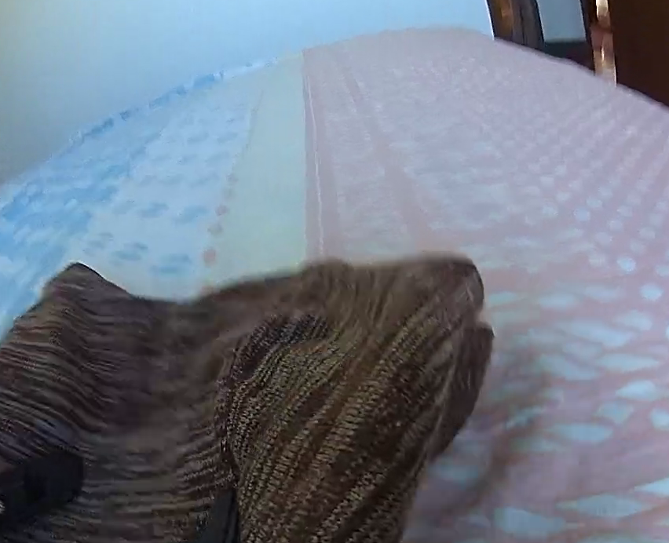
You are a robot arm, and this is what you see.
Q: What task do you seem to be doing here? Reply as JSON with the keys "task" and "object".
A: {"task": "handling a knitted item on a cloth-covered surface, perhaps to fold or move it", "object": "brown knitted item"}
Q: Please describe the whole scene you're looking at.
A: A streaky brown knitted item fills the lower part of the view, with dark gripper parts at the bottom edge. Beneath it is a broad cloth-covered surface, possibly a bed, patterned in pink, cream and blue. A pale wall rises at the upper left, and dark brown objects are partly visible at the upper right.
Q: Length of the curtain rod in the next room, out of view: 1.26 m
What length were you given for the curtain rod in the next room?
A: The curtain rod in the next room is given as 1.26 m long.
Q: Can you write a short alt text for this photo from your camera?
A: A brown knitted item lies in front of the camera on a pale patterned cloth in pink, cream and blue.
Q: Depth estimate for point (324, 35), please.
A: About 194.5 centimeters.
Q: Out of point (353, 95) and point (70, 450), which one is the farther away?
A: Point (353, 95) is deeper.
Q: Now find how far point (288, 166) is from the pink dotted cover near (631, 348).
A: I get 31.7 centimeters.
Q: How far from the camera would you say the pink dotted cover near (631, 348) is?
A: Somewhere near 16.3 centimeters.
